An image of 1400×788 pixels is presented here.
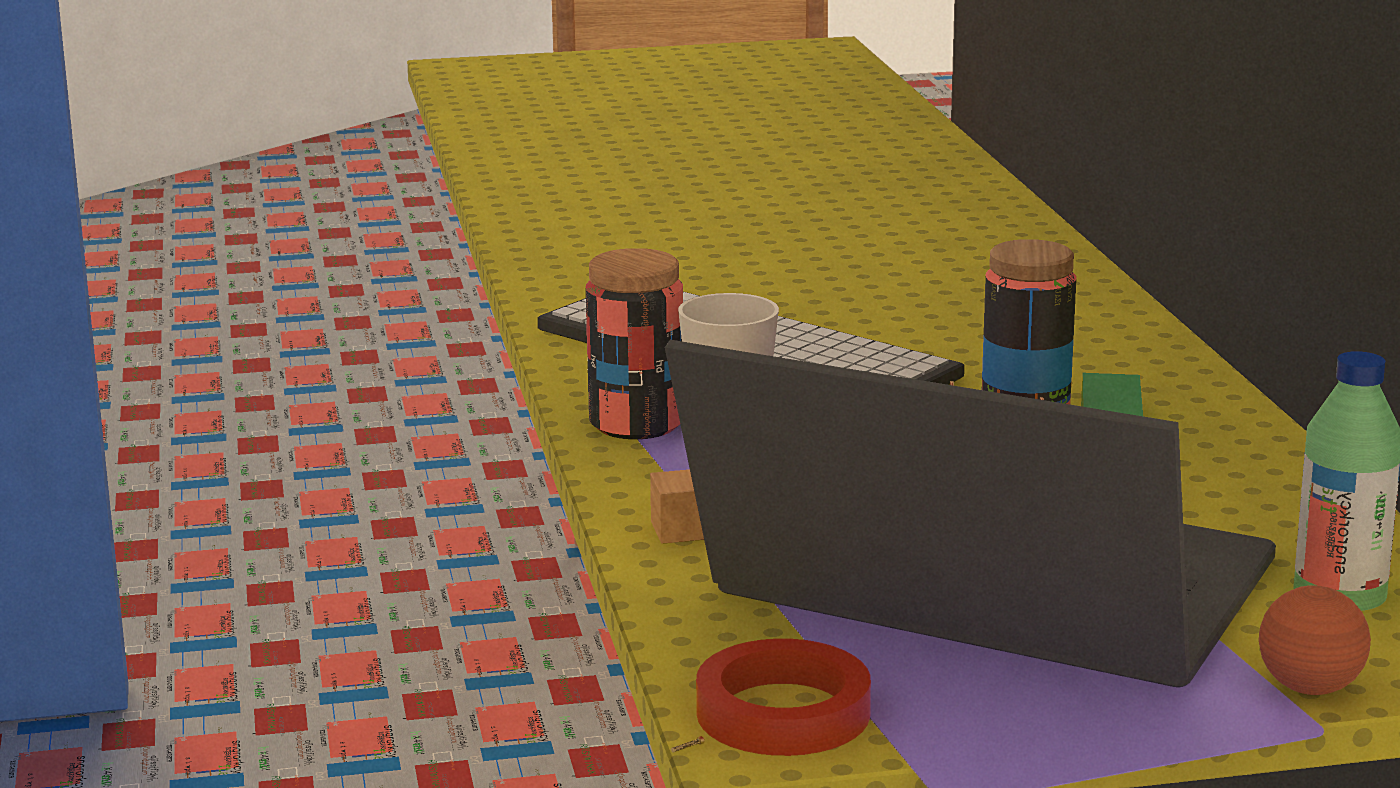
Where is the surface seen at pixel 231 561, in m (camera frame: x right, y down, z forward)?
(-0.681, 0.244, 3.617)

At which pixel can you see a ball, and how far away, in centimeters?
(1314,640), 149.4 centimeters

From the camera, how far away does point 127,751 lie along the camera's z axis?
3.09 metres

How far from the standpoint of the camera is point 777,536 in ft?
5.29

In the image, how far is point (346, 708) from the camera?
10.479ft

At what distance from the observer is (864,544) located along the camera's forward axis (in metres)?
1.58

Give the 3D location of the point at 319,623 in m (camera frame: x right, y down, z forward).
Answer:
(-0.524, 0.316, 3.424)

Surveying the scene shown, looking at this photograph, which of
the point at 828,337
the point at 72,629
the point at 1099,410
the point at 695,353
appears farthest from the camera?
the point at 72,629

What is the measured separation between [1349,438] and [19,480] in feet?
6.31

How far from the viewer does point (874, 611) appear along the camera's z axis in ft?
5.31

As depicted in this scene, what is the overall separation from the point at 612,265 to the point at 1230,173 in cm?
76.7

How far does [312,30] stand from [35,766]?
2982 mm

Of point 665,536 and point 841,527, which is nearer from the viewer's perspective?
point 841,527

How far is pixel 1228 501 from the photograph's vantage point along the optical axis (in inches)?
71.27

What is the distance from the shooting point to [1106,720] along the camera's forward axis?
1.50m

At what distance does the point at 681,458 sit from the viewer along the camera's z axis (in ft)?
6.21

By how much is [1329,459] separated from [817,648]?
0.36 meters

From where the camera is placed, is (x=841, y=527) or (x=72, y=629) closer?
(x=841, y=527)

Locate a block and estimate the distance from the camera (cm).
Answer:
(674, 507), 174.0 cm
